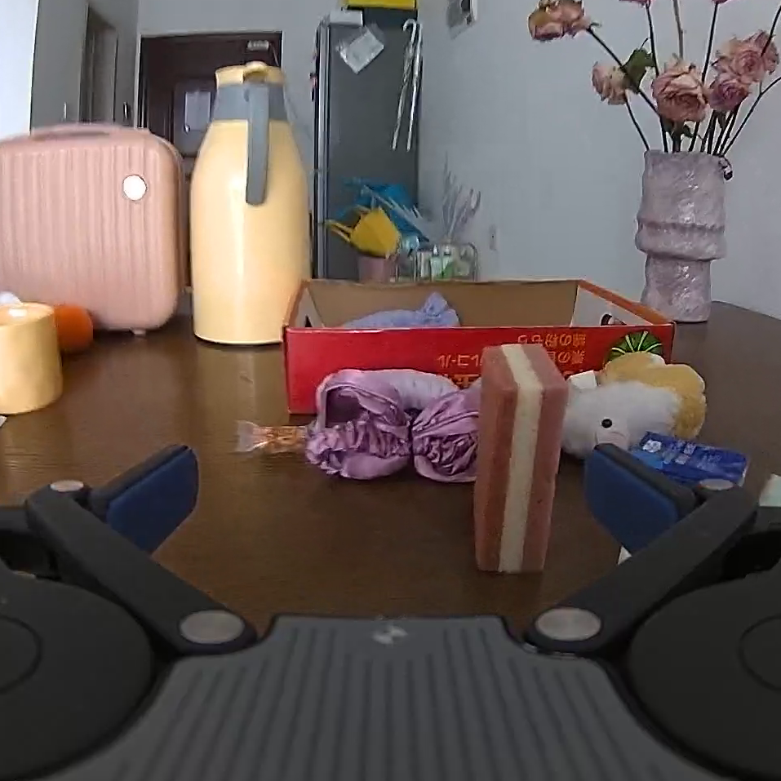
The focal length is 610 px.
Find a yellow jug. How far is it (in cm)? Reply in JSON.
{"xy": [249, 210], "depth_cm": 62.6}
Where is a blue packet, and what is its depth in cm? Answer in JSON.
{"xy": [691, 458], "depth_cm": 32.9}
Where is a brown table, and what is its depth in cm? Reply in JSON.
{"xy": [233, 569], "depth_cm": 26.8}
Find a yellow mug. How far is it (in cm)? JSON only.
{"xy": [4, 361], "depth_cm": 41.4}
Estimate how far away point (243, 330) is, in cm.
64.7
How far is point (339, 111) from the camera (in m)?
3.16
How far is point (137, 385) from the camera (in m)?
0.51
